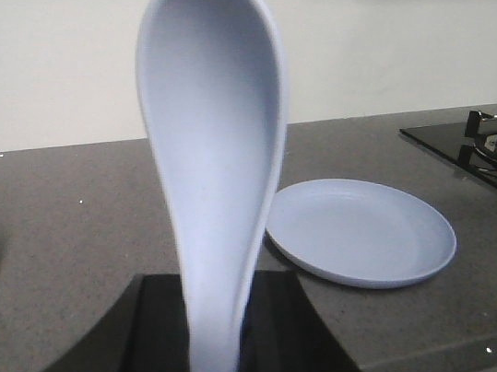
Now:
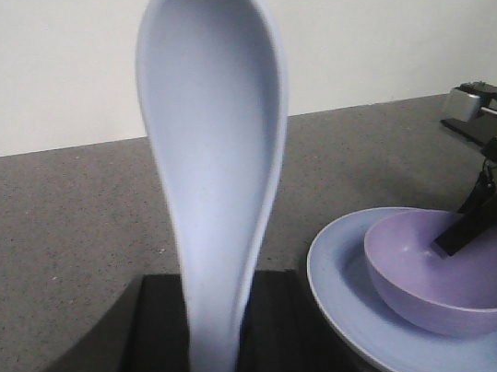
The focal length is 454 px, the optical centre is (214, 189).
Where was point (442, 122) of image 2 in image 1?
[400, 130]
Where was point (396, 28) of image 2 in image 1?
[363, 56]
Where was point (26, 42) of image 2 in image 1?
[72, 61]
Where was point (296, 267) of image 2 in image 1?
hidden
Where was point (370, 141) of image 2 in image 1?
[337, 143]
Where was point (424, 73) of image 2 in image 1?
[390, 93]
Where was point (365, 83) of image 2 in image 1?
[339, 100]
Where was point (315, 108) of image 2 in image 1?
[298, 119]
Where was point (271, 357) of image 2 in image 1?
on the gripper
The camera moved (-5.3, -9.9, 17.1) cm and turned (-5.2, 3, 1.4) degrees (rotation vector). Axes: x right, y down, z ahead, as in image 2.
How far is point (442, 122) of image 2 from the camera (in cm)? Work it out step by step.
In image 1: (400, 130)
Lens distortion: small
Without the rotation = (400, 130) rotated by (5.2, -3, -1.4) degrees = (374, 85)
Parallax in x = 374 - 442 = -68 px
Pixels from centre = 374 - 214 = 160 px
Depth = (focal length * move right - pixels from centre * move ahead) / parallax = (454 * (-5.3) - 160 * 17.1) / (-68) = (-2406.2 - 2736) / (-68) = -5142.2 / (-68) = 75.6 cm
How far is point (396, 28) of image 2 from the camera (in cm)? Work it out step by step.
In image 1: (363, 56)
Lens distortion: small
Without the rotation = (363, 56) rotated by (5.2, -3, -1.4) degrees = (337, 9)
Parallax in x = 337 - 396 = -59 px
Pixels from centre = 337 - 214 = 123 px
Depth = (focal length * move right - pixels from centre * move ahead) / parallax = (454 * (-5.3) - 123 * 17.1) / (-59) = (-2406.2 - 2103.3) / (-59) = -4509.5 / (-59) = 76.4 cm
